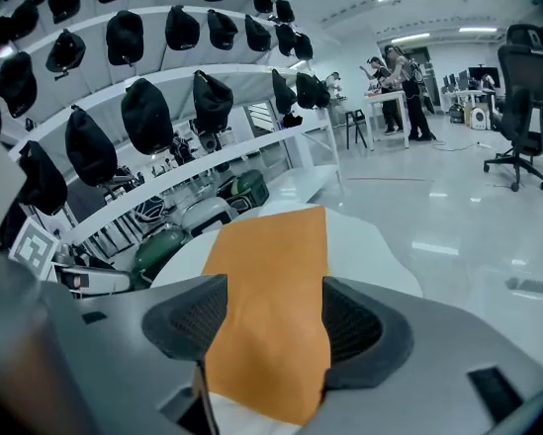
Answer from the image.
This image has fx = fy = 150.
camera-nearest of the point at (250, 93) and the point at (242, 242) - the point at (242, 242)
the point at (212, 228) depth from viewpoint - 0.81 metres
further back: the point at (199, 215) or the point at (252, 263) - the point at (199, 215)
